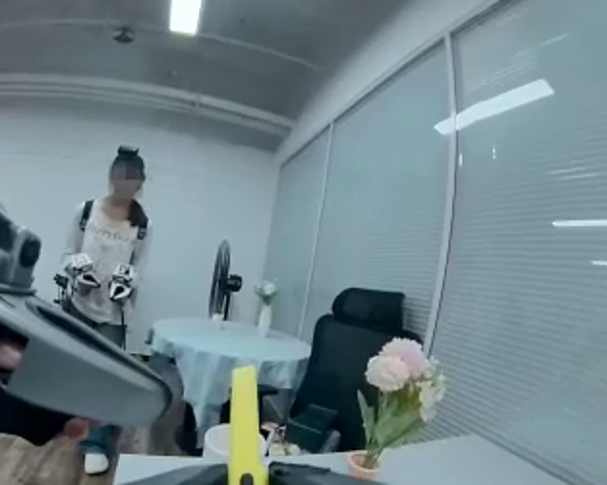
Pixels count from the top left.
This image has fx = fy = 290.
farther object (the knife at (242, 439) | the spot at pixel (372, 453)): spot at pixel (372, 453)
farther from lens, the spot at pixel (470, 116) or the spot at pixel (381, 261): spot at pixel (381, 261)
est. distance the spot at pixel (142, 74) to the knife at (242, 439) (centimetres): 385
